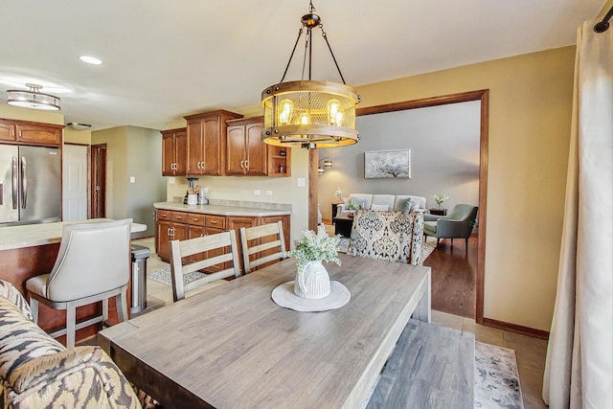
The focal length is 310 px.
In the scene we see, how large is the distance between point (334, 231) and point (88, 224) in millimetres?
6067

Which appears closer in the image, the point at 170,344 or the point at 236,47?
the point at 170,344

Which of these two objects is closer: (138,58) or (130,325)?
(130,325)

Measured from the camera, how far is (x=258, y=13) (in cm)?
198

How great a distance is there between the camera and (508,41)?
2.34 metres

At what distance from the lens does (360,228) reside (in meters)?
2.56

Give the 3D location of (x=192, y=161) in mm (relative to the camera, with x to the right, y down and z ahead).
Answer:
(-1745, -663, 4762)

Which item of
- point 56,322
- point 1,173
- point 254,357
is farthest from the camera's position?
point 1,173

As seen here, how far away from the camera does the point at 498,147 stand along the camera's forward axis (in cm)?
268

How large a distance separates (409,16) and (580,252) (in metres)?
1.67

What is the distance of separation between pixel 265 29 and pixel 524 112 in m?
2.17

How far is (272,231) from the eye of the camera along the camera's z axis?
226 centimetres

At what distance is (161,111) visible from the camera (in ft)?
15.6

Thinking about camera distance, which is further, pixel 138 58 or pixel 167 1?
pixel 138 58

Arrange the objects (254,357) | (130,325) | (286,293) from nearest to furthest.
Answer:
1. (254,357)
2. (130,325)
3. (286,293)

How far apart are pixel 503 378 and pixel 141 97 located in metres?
4.64

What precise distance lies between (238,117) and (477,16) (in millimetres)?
3312

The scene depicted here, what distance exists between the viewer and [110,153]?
6449mm

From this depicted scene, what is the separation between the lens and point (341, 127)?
1470 millimetres

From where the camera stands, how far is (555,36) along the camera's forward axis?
7.41 feet

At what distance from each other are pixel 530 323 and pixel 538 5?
2.36 metres

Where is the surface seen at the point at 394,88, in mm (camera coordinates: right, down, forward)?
(895, -1183, 3162)

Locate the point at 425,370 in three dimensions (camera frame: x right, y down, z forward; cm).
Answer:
(54, 75, 140)
